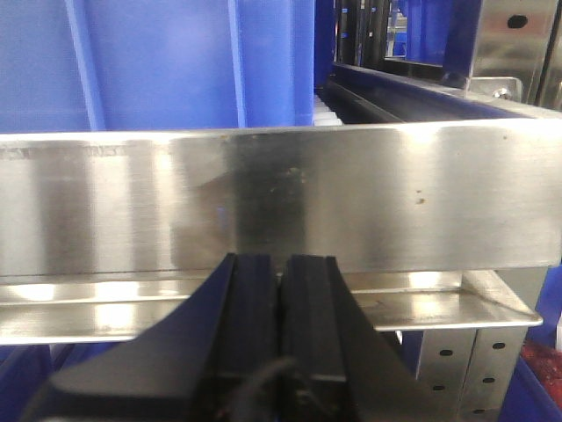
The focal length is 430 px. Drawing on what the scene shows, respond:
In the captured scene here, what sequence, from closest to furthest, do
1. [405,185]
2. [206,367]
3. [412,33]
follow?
1. [206,367]
2. [405,185]
3. [412,33]

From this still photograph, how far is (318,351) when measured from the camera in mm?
76

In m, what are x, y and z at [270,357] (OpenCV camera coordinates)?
(0.000, 0.030, 0.078)

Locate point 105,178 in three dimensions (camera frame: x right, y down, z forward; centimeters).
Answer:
(-7.3, -0.6, 19.3)

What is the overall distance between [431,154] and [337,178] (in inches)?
1.90

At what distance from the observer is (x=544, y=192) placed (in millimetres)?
202

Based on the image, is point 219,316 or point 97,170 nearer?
point 219,316

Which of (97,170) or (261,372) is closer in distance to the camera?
(261,372)

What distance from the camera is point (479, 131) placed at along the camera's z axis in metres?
0.192

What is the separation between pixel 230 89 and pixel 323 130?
5.4 centimetres

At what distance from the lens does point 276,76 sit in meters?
0.217

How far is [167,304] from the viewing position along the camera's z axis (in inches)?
8.53

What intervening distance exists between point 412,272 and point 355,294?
4.4 cm

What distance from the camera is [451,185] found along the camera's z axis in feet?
0.577

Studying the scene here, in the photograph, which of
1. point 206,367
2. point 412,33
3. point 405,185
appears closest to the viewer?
point 206,367

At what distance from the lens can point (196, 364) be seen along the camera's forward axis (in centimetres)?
6.6

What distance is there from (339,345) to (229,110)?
159mm

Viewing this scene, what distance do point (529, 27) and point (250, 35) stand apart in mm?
191

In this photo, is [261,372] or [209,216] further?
[209,216]

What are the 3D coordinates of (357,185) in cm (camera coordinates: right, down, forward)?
(3.7, -0.2, 18.2)

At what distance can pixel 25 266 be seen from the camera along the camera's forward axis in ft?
0.682

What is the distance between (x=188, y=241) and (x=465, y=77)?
23.8cm

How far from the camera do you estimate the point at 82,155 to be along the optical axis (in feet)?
0.641
